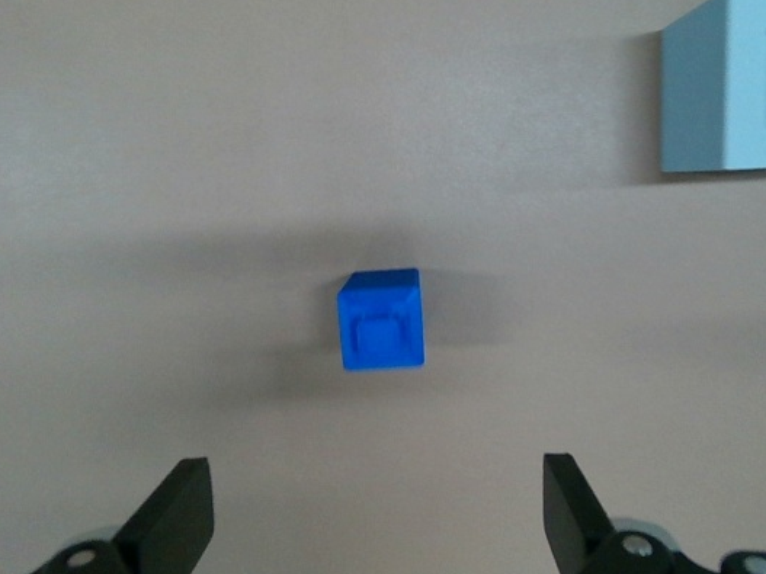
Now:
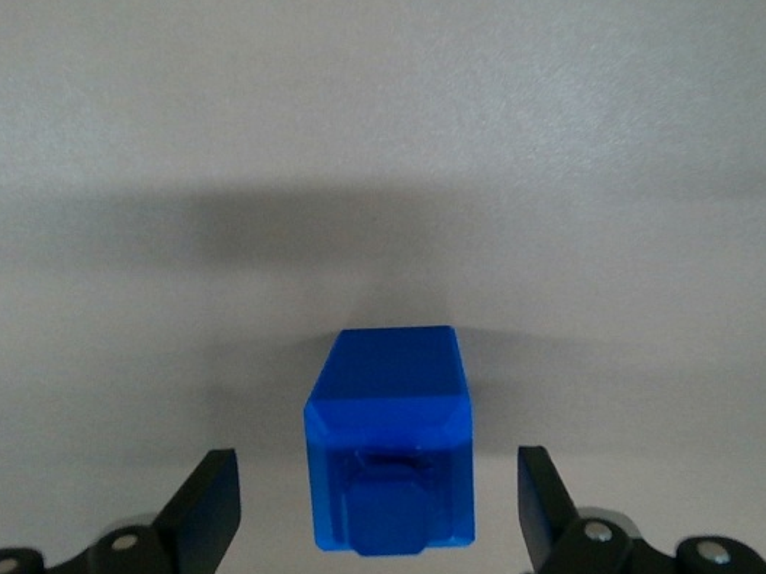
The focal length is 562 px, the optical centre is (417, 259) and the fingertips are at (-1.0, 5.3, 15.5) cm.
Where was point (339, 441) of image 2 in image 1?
[353, 310]
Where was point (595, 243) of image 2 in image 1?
[497, 217]
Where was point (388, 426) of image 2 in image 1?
[380, 301]
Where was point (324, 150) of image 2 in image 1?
[342, 168]
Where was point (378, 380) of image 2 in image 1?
[374, 286]
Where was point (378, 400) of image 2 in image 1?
[374, 291]
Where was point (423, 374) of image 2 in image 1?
[395, 278]
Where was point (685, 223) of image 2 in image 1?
[549, 204]
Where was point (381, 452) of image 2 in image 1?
[373, 314]
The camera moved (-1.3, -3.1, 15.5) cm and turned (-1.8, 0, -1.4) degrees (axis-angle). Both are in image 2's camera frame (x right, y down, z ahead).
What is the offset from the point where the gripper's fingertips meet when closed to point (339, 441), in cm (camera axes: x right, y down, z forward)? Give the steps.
In image 1: (353, 310)
Lens distortion: small
Corrected for the turn = (353, 310) rotated by (1.8, 0, 1.4) degrees = (352, 291)
Shift in y = 291 − 441 = -150 px
Pixels from centre = 291 − 259 = 32 px
Depth = (focal length × move down − pixels from centre × move ahead) ÷ shift = (562 × (-3.1) − 32 × 15.5) ÷ (-150) = (-1742.2 − 496) ÷ (-150) = -2238.2 ÷ (-150) = 14.9 cm
Right of the camera = (x − centre x) × depth ÷ focal length = (339 − 417) × 14.9 ÷ 562 = -2.1 cm
Down from the camera = (y − centre y) × depth ÷ focal length = (441 − 259) × 14.9 ÷ 562 = 4.8 cm
From the fingertips = (right, down, depth) − fingertips = (-2.1, 4.8, 14.9) − (-1.0, 5.3, 15.5) = (-1.1, -0.5, -0.6) cm
Between the fingers? yes
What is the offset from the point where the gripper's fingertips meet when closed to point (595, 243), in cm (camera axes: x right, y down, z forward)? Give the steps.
In image 1: (497, 217)
Lens distortion: small
Corrected for the turn = (497, 217) rotated by (1.8, 0, 1.4) degrees = (498, 201)
Shift in x = 498 − 595 = -97 px
Pixels from centre = 498 − 417 = 81 px
Depth = (focal length × move right − pixels from centre × move ahead) ÷ shift = (562 × (-1.3) − 81 × 15.5) ÷ (-97) = (-730.6 − 1255.5) ÷ (-97) = -1986.1 ÷ (-97) = 20.5 cm
Right of the camera = (x − centre x) × depth ÷ focal length = (595 − 417) × 20.5 ÷ 562 = 6.5 cm
Down from the camera = (y − centre y) × depth ÷ focal length = (243 − 259) × 20.5 ÷ 562 = -0.6 cm
From the fingertips = (right, down, depth) − fingertips = (6.5, -0.6, 20.5) − (-1.0, 5.3, 15.5) = (7.5, -5.9, 5.0) cm
Between the fingers? no
